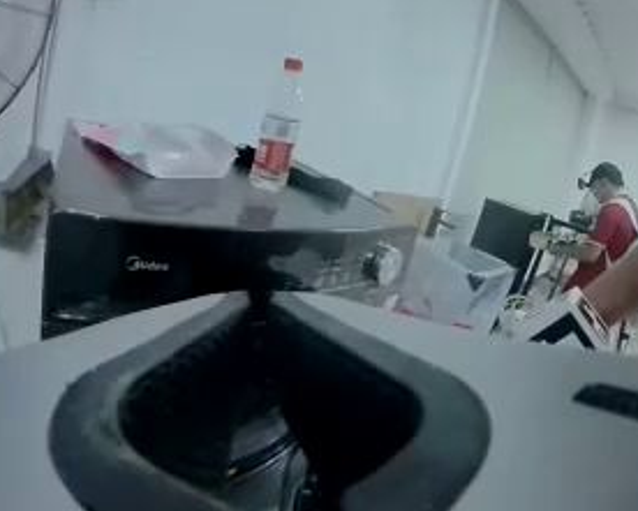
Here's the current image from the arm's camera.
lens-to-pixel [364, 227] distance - 544 millimetres.
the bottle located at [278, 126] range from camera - 532 millimetres.
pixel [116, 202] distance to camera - 342 millimetres.
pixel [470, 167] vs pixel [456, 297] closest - Pixel [456, 297].
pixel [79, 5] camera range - 626 millimetres.
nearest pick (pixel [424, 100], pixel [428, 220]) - Pixel [424, 100].
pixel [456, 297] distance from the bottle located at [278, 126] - 1341 millimetres.
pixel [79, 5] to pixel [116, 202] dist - 772 millimetres.
